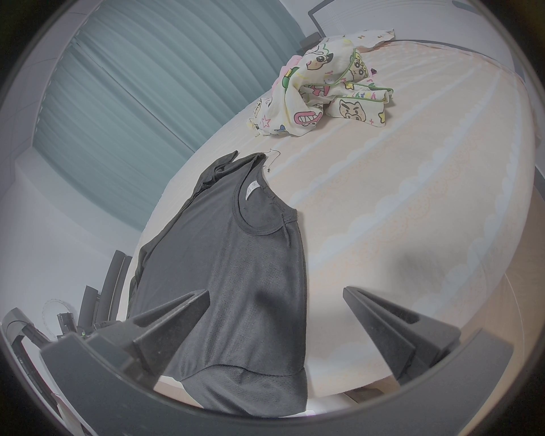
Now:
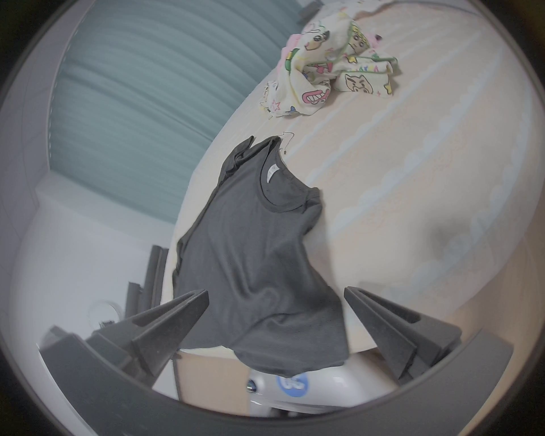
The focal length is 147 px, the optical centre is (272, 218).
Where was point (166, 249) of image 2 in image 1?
[129, 257]
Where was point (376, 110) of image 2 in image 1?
[369, 137]
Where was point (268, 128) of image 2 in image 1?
[253, 145]
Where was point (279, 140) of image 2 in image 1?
[264, 157]
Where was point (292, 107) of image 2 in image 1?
[282, 126]
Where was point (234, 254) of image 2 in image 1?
[199, 276]
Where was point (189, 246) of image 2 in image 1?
[152, 256]
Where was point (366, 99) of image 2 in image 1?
[357, 126]
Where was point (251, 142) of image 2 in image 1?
[234, 157]
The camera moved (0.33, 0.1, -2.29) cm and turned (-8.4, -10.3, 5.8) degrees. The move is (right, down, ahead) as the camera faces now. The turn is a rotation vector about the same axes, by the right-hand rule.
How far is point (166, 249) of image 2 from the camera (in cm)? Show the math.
Same point in image 1: (129, 257)
Lens distortion: too large to triangulate
Depth by eye ~ 197.3 cm
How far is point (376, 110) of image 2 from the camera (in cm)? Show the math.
Same point in image 1: (369, 137)
Lens distortion: too large to triangulate
Depth by eye ~ 13.3 cm
